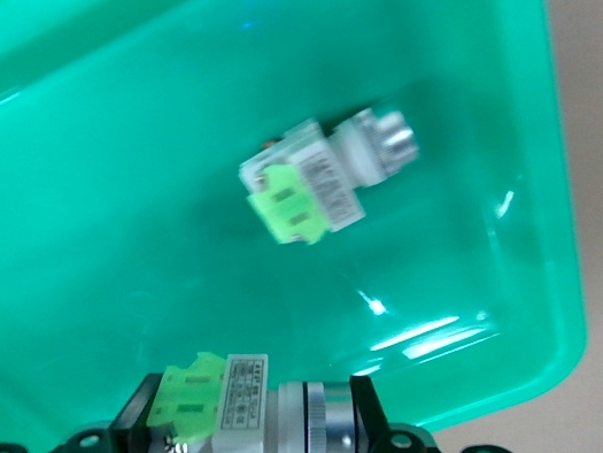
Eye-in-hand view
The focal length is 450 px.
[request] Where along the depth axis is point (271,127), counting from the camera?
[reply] 7.3 in
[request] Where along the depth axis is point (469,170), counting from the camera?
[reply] 8.0 in
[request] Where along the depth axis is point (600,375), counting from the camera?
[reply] 11.4 in
